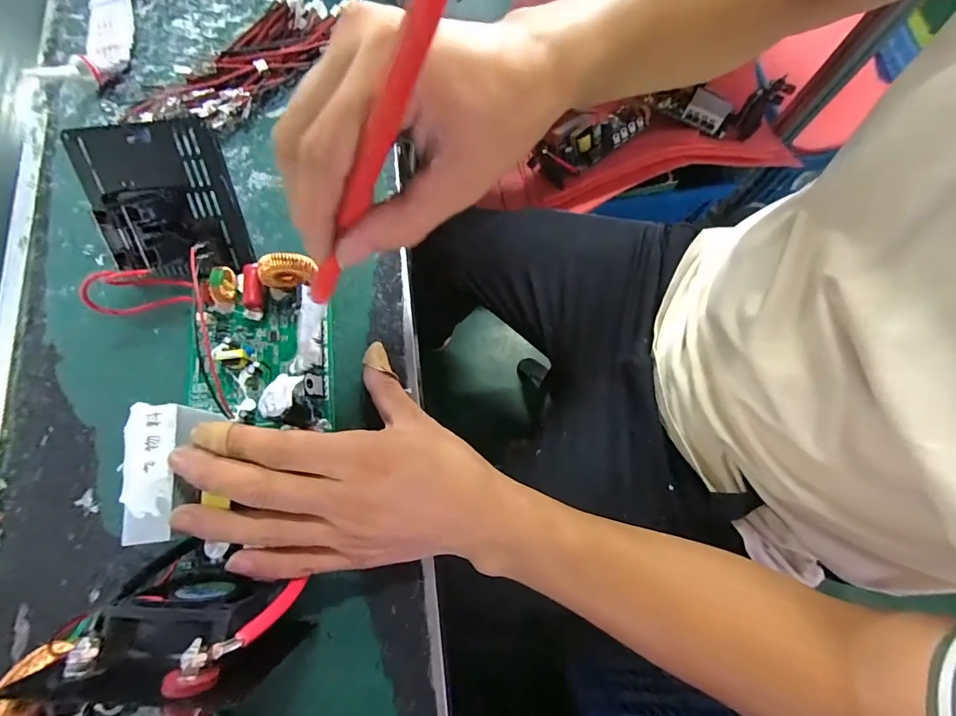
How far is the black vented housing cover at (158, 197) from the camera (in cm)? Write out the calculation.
Endpoints: (134, 123), (186, 278)
Physical size ≈ 10.3 cm
Size in pixels = √((186 - 134)² + (278 - 123)²) = 163 px
Focal length ≈ 430 px
Depth = focal length × physical size / size in pixels = 430 × 10.3 / 163 = 27.2 cm
